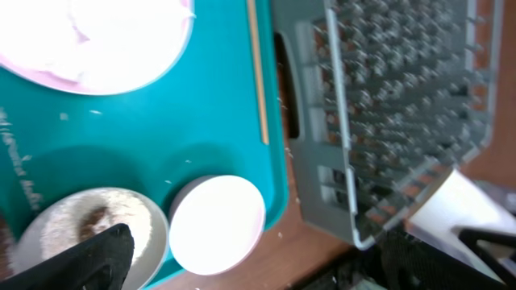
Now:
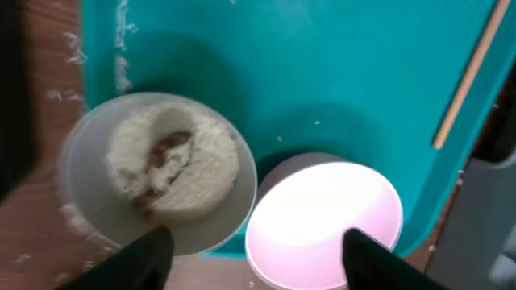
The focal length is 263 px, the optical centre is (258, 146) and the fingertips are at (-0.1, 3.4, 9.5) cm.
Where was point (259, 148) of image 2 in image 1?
[157, 193]
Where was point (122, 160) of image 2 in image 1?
[59, 250]
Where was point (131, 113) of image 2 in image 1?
[52, 216]
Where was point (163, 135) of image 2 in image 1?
[83, 218]
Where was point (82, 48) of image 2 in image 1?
out of view
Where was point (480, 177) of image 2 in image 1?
[297, 149]
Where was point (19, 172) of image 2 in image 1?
out of view
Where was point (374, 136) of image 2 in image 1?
[227, 153]
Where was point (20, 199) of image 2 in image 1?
out of view
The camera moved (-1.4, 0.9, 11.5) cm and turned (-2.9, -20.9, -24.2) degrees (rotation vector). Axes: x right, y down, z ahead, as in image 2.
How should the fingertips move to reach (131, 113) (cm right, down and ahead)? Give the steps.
Same point in image 1: (52, 216)
Lens distortion: small
Without the rotation = (52, 216) rotated by (2.9, 20.9, 24.2) degrees = (170, 135)
Parallax in x = 170 - 131 = 39 px
Pixels from centre = 170 - 258 = -88 px
Depth = (focal length * move right - pixels from centre * move ahead) / parallax = (263 * (-1.4) - (-88) * 11.5) / 39 = (-368.2 - (-1012)) / 39 = 643.8 / 39 = 16.5 cm
Right of the camera = (x - centre x) * depth / focal length = (131 - 258) * 16.5 / 263 = -8.0 cm
Down from the camera = (y - centre y) * depth / focal length = (113 - 146) * 16.5 / 263 = -2.1 cm
From the fingertips = (right, down, depth) - fingertips = (-8.0, -2.1, 16.5) - (-0.1, 3.4, 9.5) = (-7.9, -5.5, 7.0) cm
Would the fingertips close on that exact spot? no
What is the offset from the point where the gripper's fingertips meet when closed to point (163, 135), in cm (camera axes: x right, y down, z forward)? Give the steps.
Same point in image 1: (83, 218)
Lens distortion: small, but there's too little parallax to triangulate reliably
Estimated depth ≈ 18.3 cm
Right of the camera = (x - centre x) * depth / focal length = (163 - 258) * 18.3 / 263 = -6.6 cm
Down from the camera = (y - centre y) * depth / focal length = (135 - 146) * 18.3 / 263 = -0.8 cm
From the fingertips = (right, down, depth) - fingertips = (-6.6, -0.8, 18.3) - (-0.1, 3.4, 9.5) = (-6.5, -4.2, 8.8) cm
Would the fingertips close on that exact spot? no
